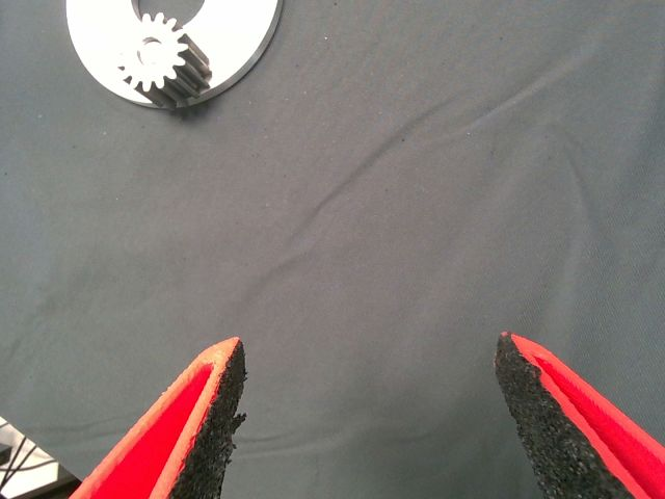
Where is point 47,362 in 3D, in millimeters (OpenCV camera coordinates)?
(-177, 65, 243)

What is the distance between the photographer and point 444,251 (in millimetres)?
213

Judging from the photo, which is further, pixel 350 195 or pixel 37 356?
pixel 37 356

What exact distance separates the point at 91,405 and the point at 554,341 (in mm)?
264

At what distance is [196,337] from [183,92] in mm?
137

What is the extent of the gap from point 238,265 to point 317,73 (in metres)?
0.12

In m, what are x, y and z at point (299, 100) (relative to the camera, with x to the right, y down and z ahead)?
(-0.021, -0.089, 0.226)

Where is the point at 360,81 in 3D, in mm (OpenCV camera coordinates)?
(13, -98, 222)

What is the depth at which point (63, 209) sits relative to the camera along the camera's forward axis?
24.5cm

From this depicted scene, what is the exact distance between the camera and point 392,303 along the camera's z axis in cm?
21.5

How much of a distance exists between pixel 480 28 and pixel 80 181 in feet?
0.82

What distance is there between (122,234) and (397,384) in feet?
0.60

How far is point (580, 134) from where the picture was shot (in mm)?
205

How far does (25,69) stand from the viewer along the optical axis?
0.25 metres

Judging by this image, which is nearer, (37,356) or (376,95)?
(376,95)

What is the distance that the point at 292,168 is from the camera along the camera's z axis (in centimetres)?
22.6

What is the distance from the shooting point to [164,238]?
0.23m

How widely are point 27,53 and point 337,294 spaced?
0.827ft

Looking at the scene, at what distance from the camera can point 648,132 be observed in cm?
20.1

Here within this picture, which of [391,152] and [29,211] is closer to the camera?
[391,152]

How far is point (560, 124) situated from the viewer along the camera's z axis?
0.678 feet
